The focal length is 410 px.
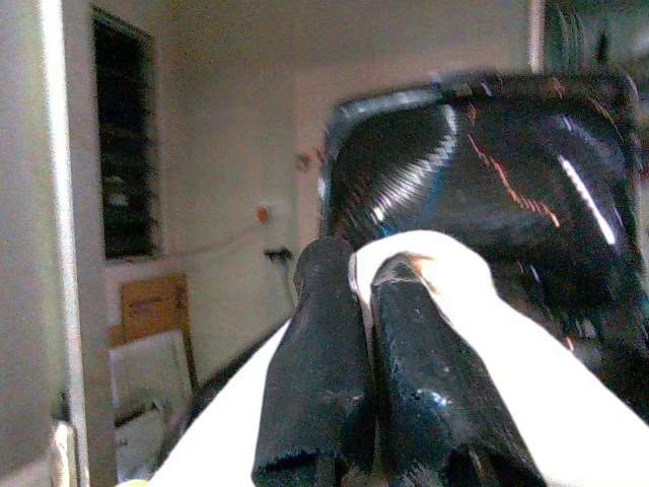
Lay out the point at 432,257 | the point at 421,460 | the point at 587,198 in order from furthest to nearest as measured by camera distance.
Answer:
the point at 587,198 > the point at 432,257 > the point at 421,460

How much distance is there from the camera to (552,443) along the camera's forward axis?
0.205ft

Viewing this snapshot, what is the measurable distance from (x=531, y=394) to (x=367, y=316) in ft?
0.10

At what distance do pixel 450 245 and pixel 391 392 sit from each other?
0.05 metres

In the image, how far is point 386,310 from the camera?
0.232 ft

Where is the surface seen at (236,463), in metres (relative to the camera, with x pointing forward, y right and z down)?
(0.064, -0.014, 0.035)

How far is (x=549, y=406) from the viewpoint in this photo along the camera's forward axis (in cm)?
6.7

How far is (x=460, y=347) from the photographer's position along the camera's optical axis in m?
0.07

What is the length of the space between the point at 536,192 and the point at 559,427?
49.7 centimetres

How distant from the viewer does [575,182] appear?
48.7 cm

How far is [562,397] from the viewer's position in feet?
0.23

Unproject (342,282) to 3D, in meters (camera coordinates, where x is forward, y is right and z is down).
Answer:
(0.077, 0.003, 0.008)

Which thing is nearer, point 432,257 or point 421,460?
point 421,460

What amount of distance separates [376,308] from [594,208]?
50.8 centimetres

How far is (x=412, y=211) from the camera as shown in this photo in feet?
1.73

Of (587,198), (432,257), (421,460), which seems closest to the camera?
(421,460)

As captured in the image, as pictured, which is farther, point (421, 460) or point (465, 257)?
point (465, 257)

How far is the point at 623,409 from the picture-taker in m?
0.07

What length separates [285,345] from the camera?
0.07m

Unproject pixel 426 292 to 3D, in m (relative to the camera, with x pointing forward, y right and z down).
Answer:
(0.076, 0.019, 0.010)

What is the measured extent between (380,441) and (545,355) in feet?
0.12

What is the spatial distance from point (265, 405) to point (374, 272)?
35mm
